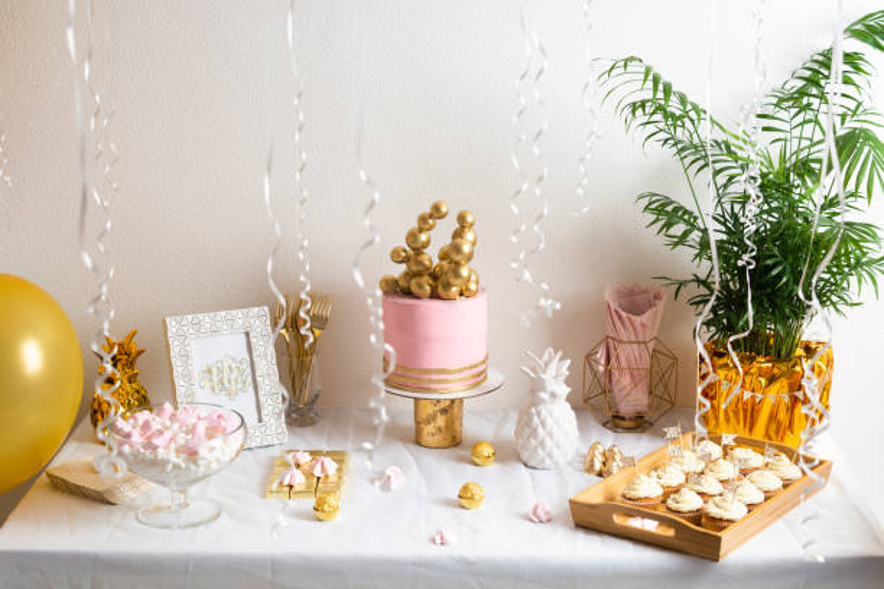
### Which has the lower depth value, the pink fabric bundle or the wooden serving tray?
wooden serving tray

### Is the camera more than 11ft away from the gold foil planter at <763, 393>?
nope

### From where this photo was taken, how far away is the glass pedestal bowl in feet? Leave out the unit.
6.4

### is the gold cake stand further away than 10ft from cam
nope

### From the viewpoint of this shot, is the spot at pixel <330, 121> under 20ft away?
yep

